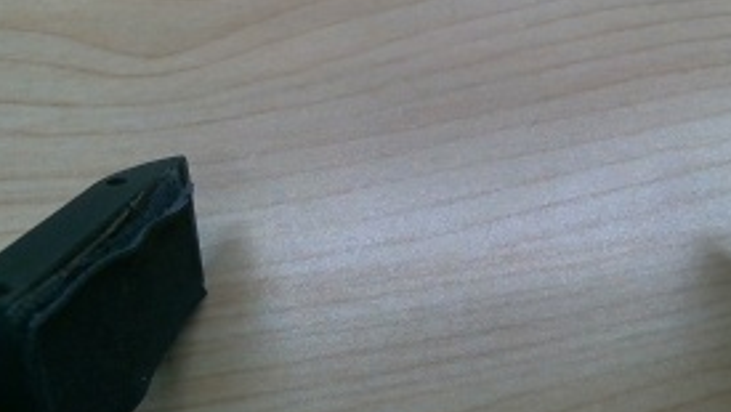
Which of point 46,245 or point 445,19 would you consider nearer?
point 46,245

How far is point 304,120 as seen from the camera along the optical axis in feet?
0.360

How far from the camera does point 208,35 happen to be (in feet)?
0.387

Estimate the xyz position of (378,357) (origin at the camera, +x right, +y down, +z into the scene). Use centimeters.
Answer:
(0.2, 2.4, 9.4)

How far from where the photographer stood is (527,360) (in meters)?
0.092

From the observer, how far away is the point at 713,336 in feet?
0.294

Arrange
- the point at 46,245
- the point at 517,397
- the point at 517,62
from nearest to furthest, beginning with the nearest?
the point at 46,245
the point at 517,397
the point at 517,62

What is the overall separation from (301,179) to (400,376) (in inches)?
1.50

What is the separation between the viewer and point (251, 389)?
9.5 centimetres

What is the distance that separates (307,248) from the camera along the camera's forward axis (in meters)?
0.101

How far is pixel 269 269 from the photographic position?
0.101 meters

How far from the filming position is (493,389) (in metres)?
0.091

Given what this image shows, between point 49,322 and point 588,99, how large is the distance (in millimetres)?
92

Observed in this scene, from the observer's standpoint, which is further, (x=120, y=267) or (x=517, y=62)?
(x=517, y=62)

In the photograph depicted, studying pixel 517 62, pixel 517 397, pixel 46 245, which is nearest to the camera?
pixel 46 245

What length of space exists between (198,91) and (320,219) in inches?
1.42

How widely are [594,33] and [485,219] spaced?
0.151 feet

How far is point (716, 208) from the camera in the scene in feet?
0.316

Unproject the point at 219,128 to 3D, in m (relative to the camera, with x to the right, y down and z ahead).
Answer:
(-0.027, -0.015, 0.111)

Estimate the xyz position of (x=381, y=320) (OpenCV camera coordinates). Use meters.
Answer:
(0.003, 0.019, 0.096)

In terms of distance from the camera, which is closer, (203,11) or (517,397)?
(517,397)

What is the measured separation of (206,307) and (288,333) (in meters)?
0.015

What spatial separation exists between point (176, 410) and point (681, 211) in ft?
0.296
